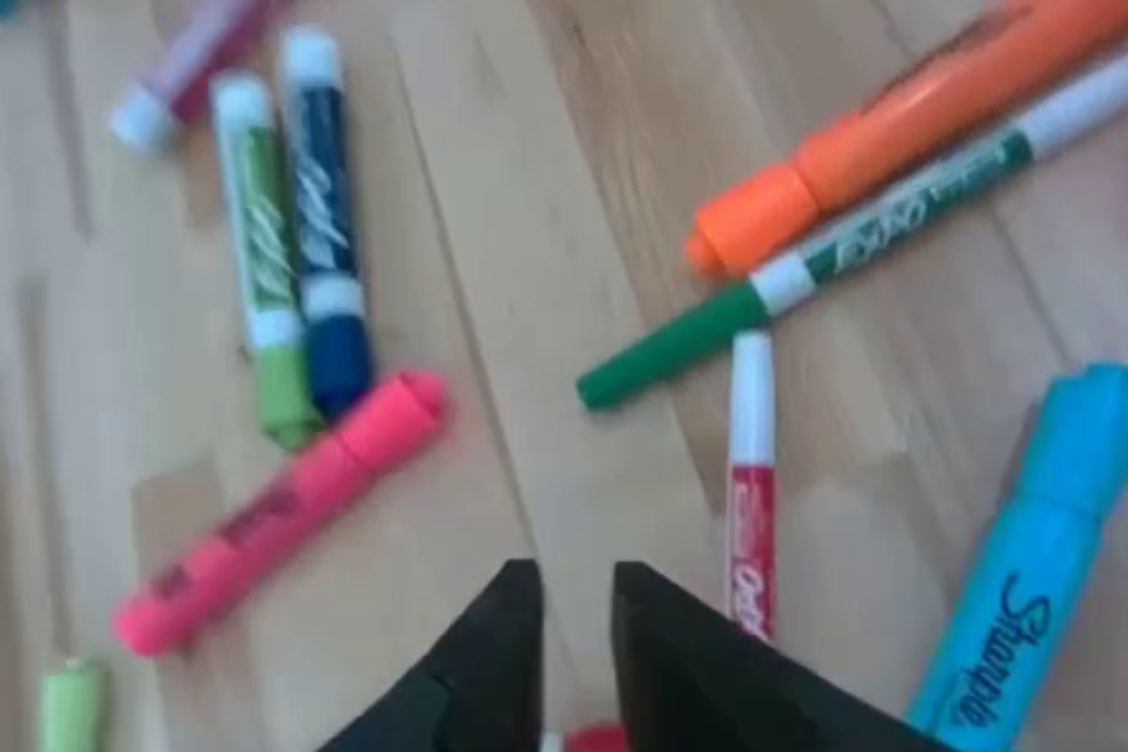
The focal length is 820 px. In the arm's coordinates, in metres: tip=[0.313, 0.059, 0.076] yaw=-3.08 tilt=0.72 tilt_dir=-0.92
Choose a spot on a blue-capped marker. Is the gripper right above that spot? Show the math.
Blue-capped marker: at (1098, 412)
Where the gripper would land: (712, 604)
Error right in the image ≈ 0.075 m
Error up in the image ≈ 0.032 m
Image right, in the arm's axes = (cos(yaw), sin(yaw)) = (cos(-3.08), sin(-3.08)) = (-0.998, -0.062)
Image up, in the arm's axes = (-sin(yaw), cos(yaw)) = (0.062, -0.998)
Move = error right * image right + error up * image up = 0.075 * (-0.998, -0.062) + 0.032 * (0.062, -0.998) = (-0.073, -0.037) m
New position = tip + move = (0.313, 0.059) + (-0.073, -0.037) = (0.240, 0.022) m
Distance to move = sqrt((-0.073)^2 + (-0.037)^2) = 0.082 m
Lined up (within 0.02 m)? 0.082 >= 0.02, so no
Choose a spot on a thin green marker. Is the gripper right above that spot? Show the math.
Thin green marker: at (242, 100)
Where the gripper would land: (712, 604)
Error right in the image ≈ -0.131 m
Error up in the image ≈ 0.155 m
Image right, in the arm's axes = (cos(yaw), sin(yaw)) = (cos(-3.08), sin(-3.08)) = (-0.998, -0.062)
Image up, in the arm's axes = (-sin(yaw), cos(yaw)) = (0.062, -0.998)
Move = error right * image right + error up * image up = -0.131 * (-0.998, -0.062) + 0.155 * (0.062, -0.998) = (0.140, -0.147) m
New position = tip + move = (0.313, 0.059) + (0.140, -0.147) = (0.453, -0.088) m
Distance to move = sqrt(0.140^2 + (-0.147)^2) = 0.203 m
Lined up (within 0.02 m)? 0.203 >= 0.02, so no
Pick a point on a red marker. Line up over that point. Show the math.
Red marker: at (387, 430)
Where the gripper would land: (712, 604)
Error right in the image ≈ -0.077 m
Error up in the image ≈ 0.045 m
Image right, in the arm's axes = (cos(yaw), sin(yaw)) = (cos(-3.08), sin(-3.08)) = (-0.998, -0.062)
Image up, in the arm's axes = (-sin(yaw), cos(yaw)) = (0.062, -0.998)
Move = error right * image right + error up * image up = -0.077 * (-0.998, -0.062) + 0.045 * (0.062, -0.998) = (0.080, -0.040) m
New position = tip + move = (0.313, 0.059) + (0.080, -0.040) = (0.393, 0.019) m
Distance to move = sqrt(0.080^2 + (-0.040)^2) = 0.089 m
Lined up before moving (within 0.02 m)? 0.089 >= 0.02, so no
